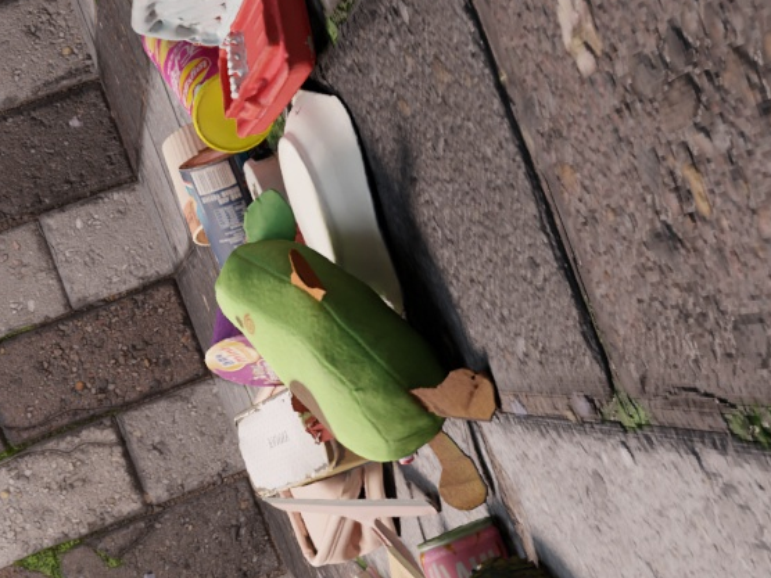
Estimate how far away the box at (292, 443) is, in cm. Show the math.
Edge pixels: (258, 494), (363, 457)
Real size across the line of sight ≈ 9.9 cm
Size in the image = √((363 - 258)² + (494 - 457)²) = 111 px
Focal length ≈ 1270 px
Depth = focal length × real size / size in the image = 1270 × 9.9 / 111 = 113.3 cm
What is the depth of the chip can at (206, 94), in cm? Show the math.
Edge pixels: (172, 41), (240, 153)
Real size across the line of sight ≈ 11.6 cm
Size in the image = √((240 - 172)² + (153 - 41)²) = 131 px
Depth = focal length × real size / size in the image = 1270 × 11.6 / 131 = 112.5 cm
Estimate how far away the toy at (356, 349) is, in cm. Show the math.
Edge pixels: (226, 257), (486, 493)
Real size across the line of sight ≈ 23.2 cm
Size in the image = √((486 - 226)² + (493 - 257)²) = 351 px
Depth = focal length × real size / size in the image = 1270 × 23.2 / 351 = 83.9 cm
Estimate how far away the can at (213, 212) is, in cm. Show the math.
Edge pixels: (203, 149), (242, 244)
Real size across the line of sight ≈ 9.7 cm
Size in the image = √((242 - 203)² + (244 - 149)²) = 103 px
Depth = focal length × real size / size in the image = 1270 × 9.7 / 103 = 119.6 cm
